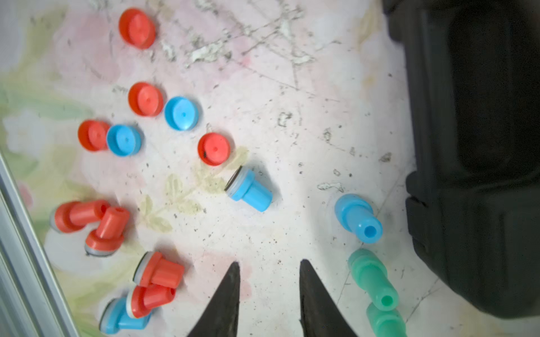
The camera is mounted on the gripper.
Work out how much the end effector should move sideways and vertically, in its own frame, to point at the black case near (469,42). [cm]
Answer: right: 12.5 cm, up: 9.9 cm
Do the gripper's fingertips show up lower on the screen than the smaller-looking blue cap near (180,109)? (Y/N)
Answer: Y
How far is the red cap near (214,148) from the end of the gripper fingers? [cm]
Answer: ~10.4 cm
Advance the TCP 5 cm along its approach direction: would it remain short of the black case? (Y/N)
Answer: Y
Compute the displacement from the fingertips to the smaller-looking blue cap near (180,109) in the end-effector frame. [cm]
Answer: left: 7.5 cm, up: 5.6 cm, forward: 10.0 cm
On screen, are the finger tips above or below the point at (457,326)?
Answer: above
